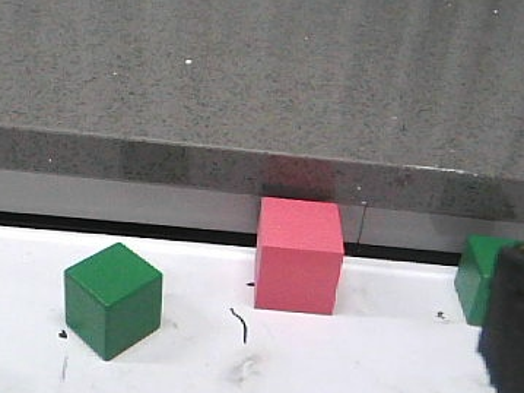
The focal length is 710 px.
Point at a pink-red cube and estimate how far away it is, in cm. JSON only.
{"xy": [298, 259], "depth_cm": 50.8}
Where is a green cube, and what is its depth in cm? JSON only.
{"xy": [114, 287], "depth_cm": 46.9}
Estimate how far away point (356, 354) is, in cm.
50.4
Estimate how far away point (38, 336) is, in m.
0.49
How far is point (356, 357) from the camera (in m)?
0.50
